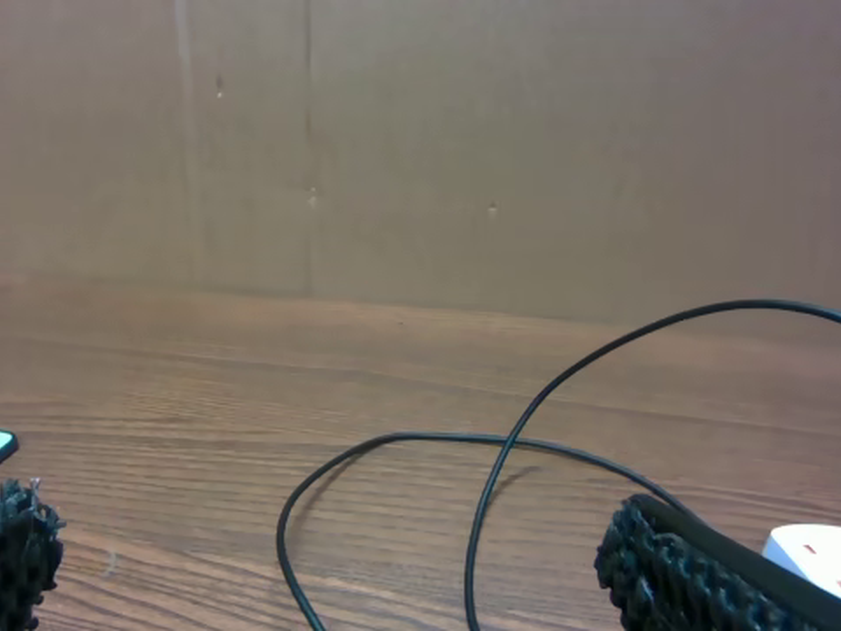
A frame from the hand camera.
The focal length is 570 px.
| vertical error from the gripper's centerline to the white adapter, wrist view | Down by 0.17 m. |
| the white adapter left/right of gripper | Right. |
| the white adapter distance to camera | 0.29 m. |
